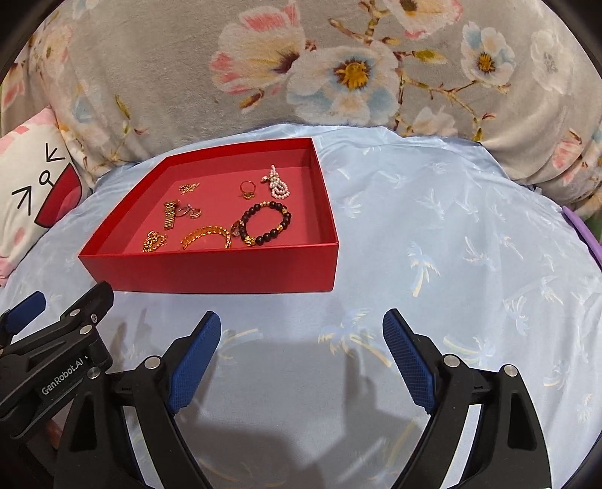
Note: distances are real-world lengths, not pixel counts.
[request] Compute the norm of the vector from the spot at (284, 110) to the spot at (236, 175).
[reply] ~7.3 inches
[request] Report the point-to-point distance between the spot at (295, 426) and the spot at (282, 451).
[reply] ~0.7 inches
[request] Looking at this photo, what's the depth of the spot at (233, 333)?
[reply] ~6.0 inches
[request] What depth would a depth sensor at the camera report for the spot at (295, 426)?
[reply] ~4.2 inches
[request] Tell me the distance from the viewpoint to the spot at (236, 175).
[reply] ~13.2 inches
